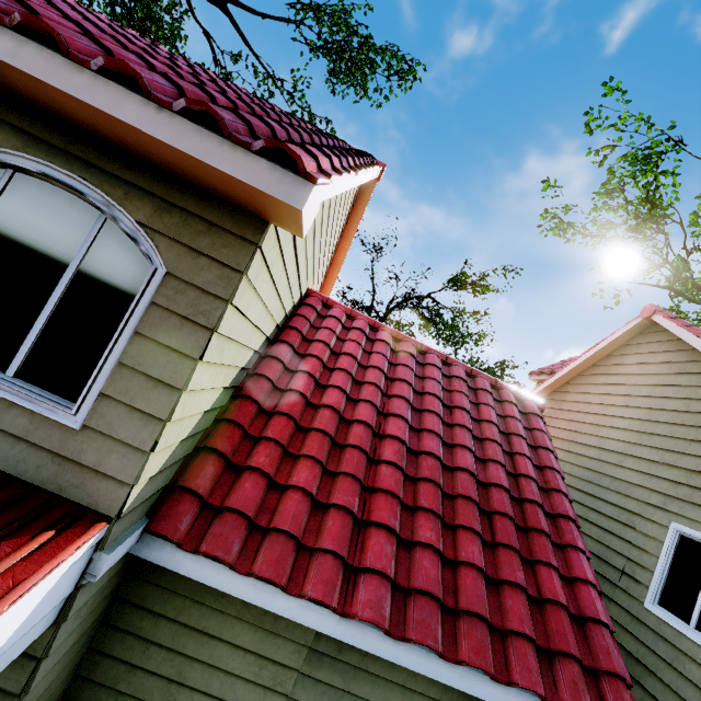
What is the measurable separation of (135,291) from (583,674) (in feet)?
18.5

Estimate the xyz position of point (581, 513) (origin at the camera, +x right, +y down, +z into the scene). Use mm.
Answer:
(4792, 3381, 7285)

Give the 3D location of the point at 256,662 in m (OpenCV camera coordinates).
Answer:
(-0.95, 3.14, 3.54)

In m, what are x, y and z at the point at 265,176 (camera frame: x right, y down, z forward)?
(-0.56, -1.15, 2.31)

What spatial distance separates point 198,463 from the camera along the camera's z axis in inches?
140

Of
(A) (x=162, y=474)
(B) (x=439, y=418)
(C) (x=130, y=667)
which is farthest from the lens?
(B) (x=439, y=418)

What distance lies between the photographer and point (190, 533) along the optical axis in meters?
3.15

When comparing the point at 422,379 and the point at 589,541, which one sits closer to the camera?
the point at 422,379

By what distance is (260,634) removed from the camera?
356 cm

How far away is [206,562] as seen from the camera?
122 inches

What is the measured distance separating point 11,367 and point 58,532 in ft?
4.03

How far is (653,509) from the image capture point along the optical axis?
19.7 ft

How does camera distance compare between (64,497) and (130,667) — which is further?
(130,667)

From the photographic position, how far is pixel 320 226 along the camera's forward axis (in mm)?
4961

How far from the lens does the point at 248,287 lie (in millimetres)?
2990

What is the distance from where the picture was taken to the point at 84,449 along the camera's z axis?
251 cm

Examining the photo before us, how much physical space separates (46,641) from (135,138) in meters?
3.49

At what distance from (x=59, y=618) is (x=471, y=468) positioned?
14.9ft

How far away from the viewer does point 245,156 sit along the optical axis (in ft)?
7.58

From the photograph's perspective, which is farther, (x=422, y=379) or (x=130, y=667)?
(x=422, y=379)

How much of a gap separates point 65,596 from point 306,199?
311 cm

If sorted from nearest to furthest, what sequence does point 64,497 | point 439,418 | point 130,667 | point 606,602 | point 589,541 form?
point 64,497
point 130,667
point 439,418
point 606,602
point 589,541

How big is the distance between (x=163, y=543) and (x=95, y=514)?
834 millimetres
